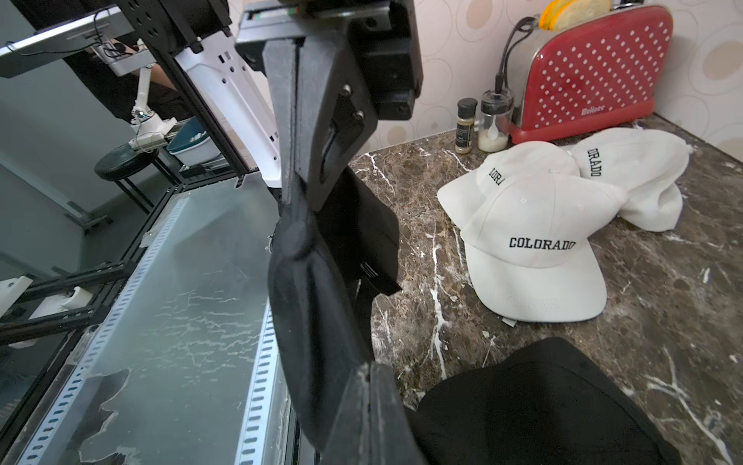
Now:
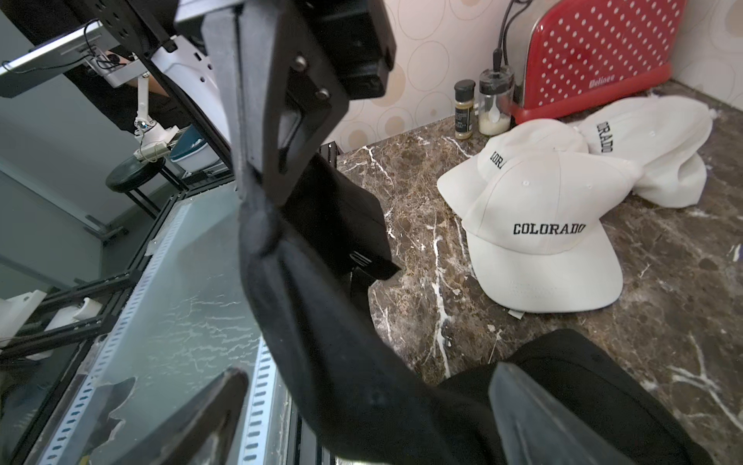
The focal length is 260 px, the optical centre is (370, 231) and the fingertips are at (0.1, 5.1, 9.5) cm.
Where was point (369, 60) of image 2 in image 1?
[402, 89]
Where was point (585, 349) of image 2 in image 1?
[573, 356]
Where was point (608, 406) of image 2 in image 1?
[592, 406]
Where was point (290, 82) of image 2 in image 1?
[336, 105]
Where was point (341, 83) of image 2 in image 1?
[373, 106]
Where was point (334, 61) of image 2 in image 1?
[370, 88]
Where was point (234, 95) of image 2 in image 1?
[288, 113]
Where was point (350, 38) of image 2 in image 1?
[388, 71]
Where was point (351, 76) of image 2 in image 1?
[383, 101]
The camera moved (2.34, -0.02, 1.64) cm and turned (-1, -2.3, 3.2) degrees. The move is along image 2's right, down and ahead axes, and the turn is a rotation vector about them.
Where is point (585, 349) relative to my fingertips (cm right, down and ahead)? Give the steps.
Same point in image 1: (573, 356)
Lens distortion: small
With the camera's turn undone = (573, 356) rotated by (1, 2.3, -3.2) degrees = (595, 342)
Parallax in x = 595 − 585 = 10 px
Pixels from centre = 595 − 370 = 225 px
Depth = (focal length × move right − pixels from centre × move ahead) ÷ parallax = (260 × 2.34 − 225 × 1.64) ÷ 10 = (608.4 − 369) ÷ 10 = 239.4 ÷ 10 = 23.9 cm
Right of the camera ≈ 19.8 cm
Down from the camera ≈ 10.2 cm
Offset = (right, down, depth) − fingertips = (19.8, 10.2, 23.9) − (0.1, 5.1, 9.5) = (19.7, 5.1, 14.4) cm
Is that point where the fingertips would close? no
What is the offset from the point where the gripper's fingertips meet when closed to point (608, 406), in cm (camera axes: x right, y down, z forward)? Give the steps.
Same point in image 1: (592, 406)
Lens distortion: small, but non-square pixels can throw off triangulation
Estimated depth ≈ 20.1 cm
Right of the camera ≈ 18.5 cm
Down from the camera ≈ 12.7 cm
Offset = (right, down, depth) − fingertips = (18.5, 12.7, 20.1) − (0.1, 5.1, 9.5) = (18.4, 7.6, 10.6) cm
Is that point where the fingertips would close? no
